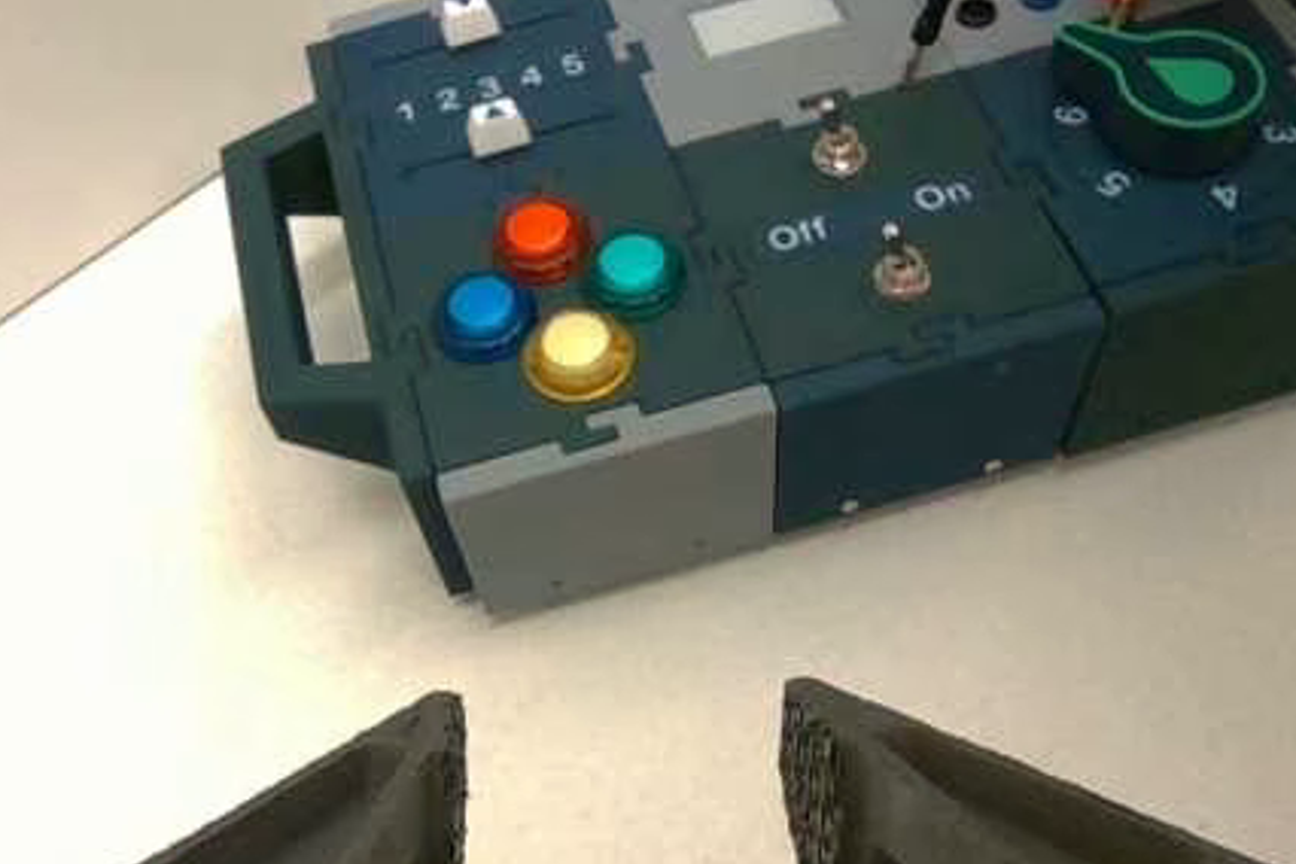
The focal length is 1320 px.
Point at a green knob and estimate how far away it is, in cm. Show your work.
Location: (1172, 83)
Opposite edges: (1071, 95), (1260, 108)
Apparent size = sqrt((1260 - 1071)^2 + (108 - 95)^2) = 189 px
Real size ≈ 5.4 cm
Depth = focal length * real size / apparent size = 1320 * 5.4 / 189 = 37.7 cm
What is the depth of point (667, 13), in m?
0.463
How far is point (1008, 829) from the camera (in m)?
0.097
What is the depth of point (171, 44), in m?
0.507
